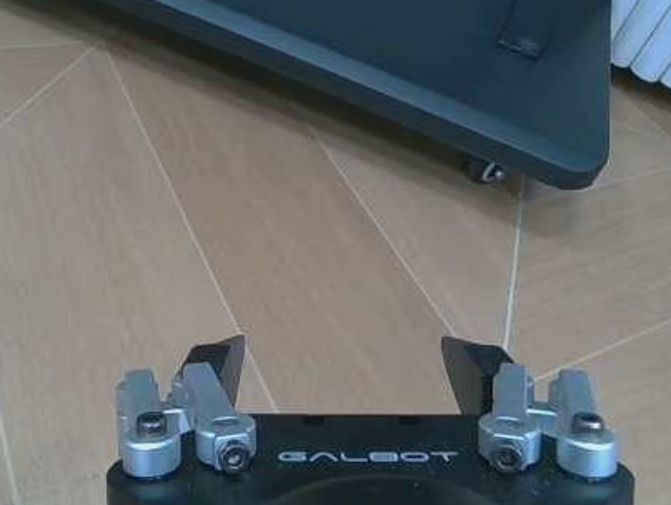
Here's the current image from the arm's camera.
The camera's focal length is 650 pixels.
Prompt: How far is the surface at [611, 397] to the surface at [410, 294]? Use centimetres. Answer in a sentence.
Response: I get 15.3 centimeters.

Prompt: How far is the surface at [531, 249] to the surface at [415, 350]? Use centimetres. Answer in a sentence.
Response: I get 15.7 centimeters.

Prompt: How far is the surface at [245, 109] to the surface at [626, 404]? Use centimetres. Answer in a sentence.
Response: I get 36.7 centimeters.

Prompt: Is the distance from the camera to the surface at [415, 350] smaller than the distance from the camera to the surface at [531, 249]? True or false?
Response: True.

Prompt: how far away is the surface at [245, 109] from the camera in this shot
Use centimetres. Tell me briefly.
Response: About 54.7 centimeters from the camera.

